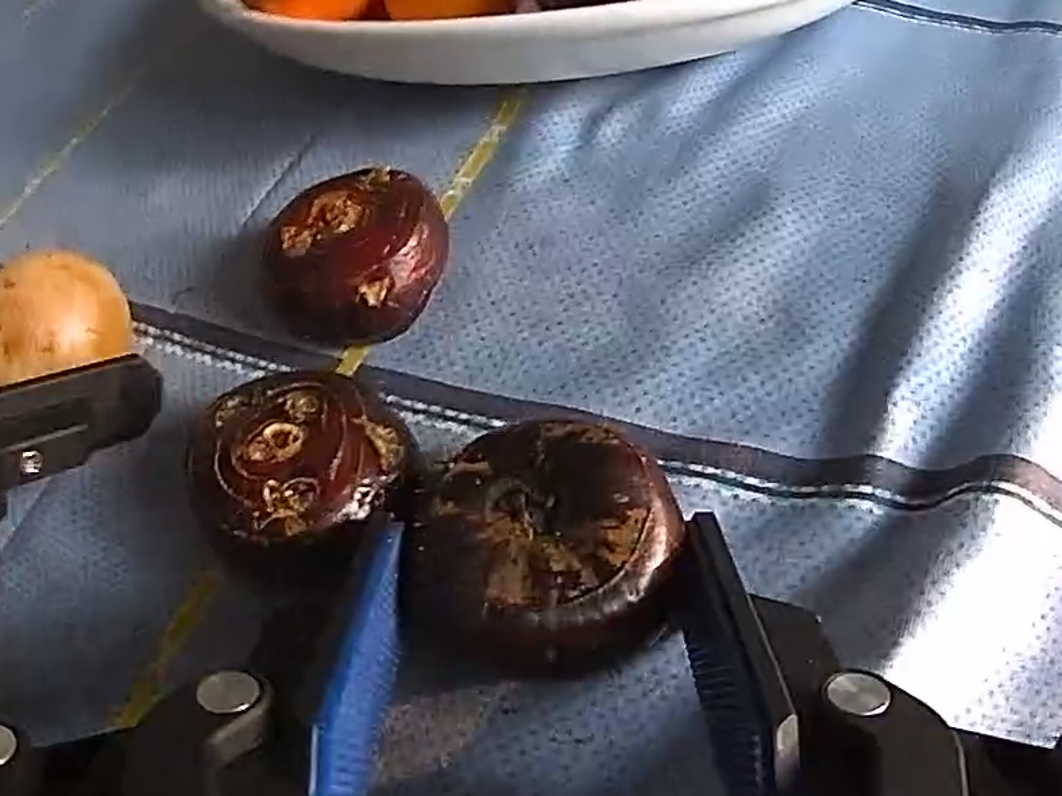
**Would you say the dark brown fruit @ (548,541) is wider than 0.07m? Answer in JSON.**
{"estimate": false}

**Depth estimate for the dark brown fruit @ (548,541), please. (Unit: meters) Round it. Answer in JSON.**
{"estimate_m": 0.11}

